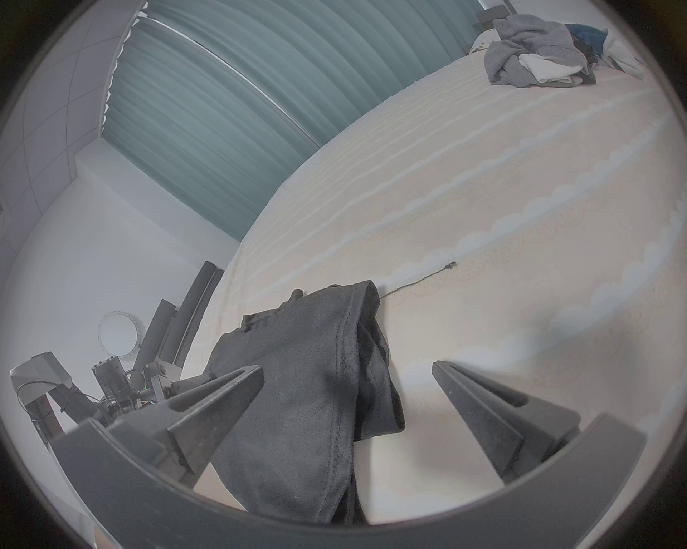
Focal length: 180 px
What depth would a depth sensor at the camera report for the point at (308, 327)? Reply in plain English.
=> The picture puts the point at (308, 327) at a depth of 15.5 cm.
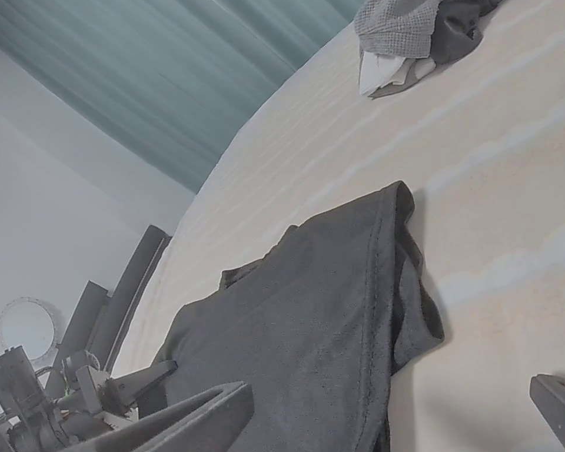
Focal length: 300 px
What depth would a depth sensor at the camera report for the point at (158, 175)? Reply in plain English.
=> The picture puts the point at (158, 175) at a depth of 274.3 cm.
